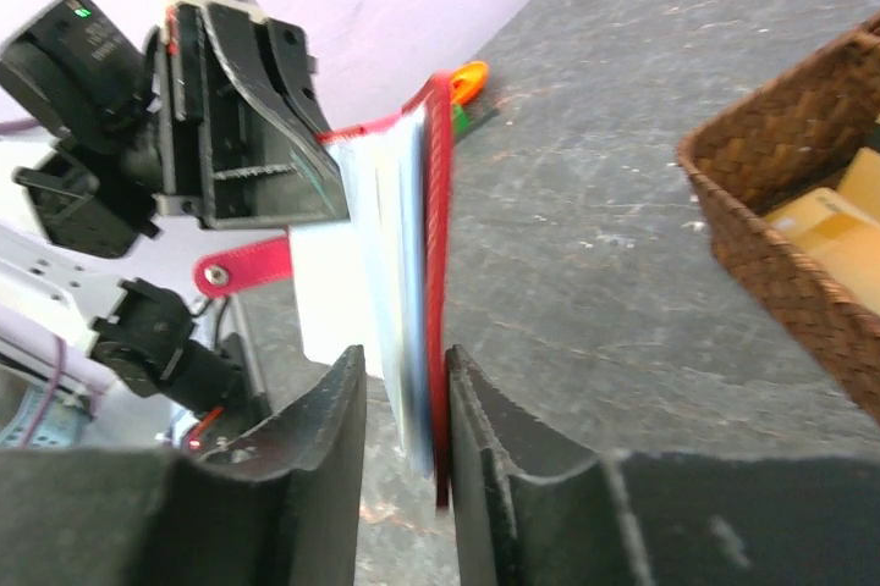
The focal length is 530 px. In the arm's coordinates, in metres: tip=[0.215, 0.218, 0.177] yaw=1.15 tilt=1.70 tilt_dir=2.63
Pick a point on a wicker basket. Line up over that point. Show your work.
Wicker basket: pixel (775, 147)
Where the gripper would land: (620, 556)
Error right in the picture ≈ 0.151 m
Error up in the picture ≈ 0.159 m
Picture right, in the arm's axes = (cos(yaw), sin(yaw)) = (cos(1.15), sin(1.15)) = (0.408, 0.913)
Picture up, in the arm's axes = (-sin(yaw), cos(yaw)) = (-0.913, 0.408)
Move = error right · picture right + error up · picture up = 0.151 · (0.408, 0.913) + 0.159 · (-0.913, 0.408) = (-0.084, 0.203) m
New position = tip + move = (0.215, 0.218) + (-0.084, 0.203) = (0.131, 0.421) m
Distance to move = √((-0.084)² + 0.203²) = 0.220 m
Lined up to begin with (within 0.02 m)? 0.220 ≥ 0.02, so no
